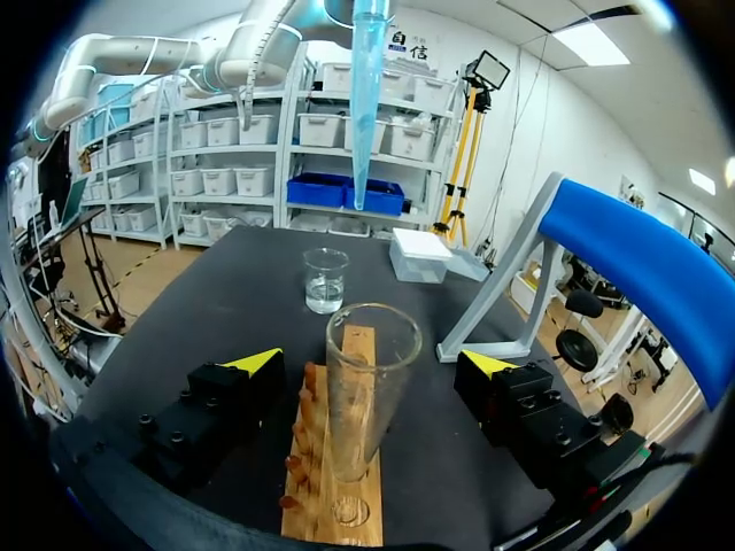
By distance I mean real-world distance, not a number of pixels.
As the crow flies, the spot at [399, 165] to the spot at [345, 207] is seventy-eight centimetres.
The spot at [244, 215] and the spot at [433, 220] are one hundred sixty centimetres apart.
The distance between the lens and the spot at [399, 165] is two hundred nine centimetres.
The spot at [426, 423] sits twenty-two centimetres from the camera.
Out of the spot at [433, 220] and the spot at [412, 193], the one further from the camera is the spot at [412, 193].
